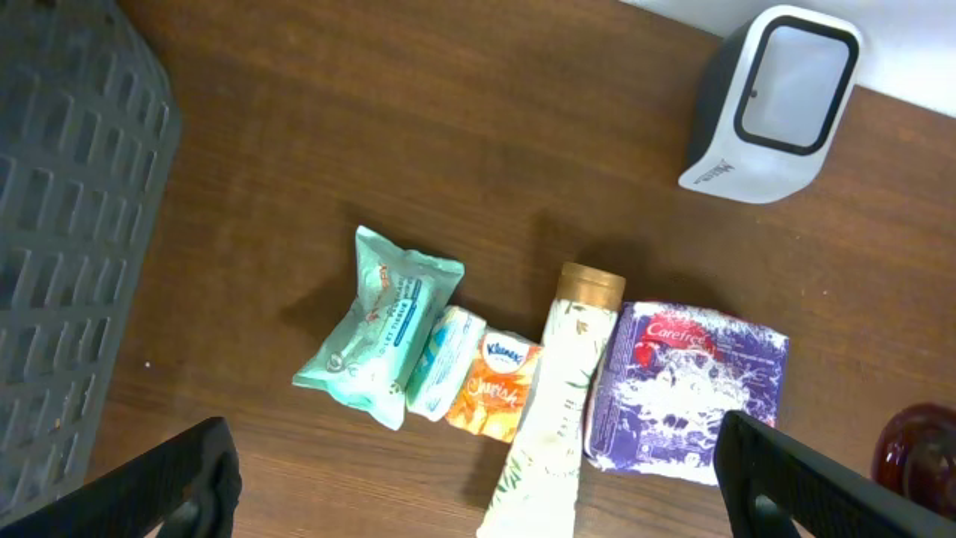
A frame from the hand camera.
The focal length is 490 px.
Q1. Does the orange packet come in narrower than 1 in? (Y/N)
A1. N

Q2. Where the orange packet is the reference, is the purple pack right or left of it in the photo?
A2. Right

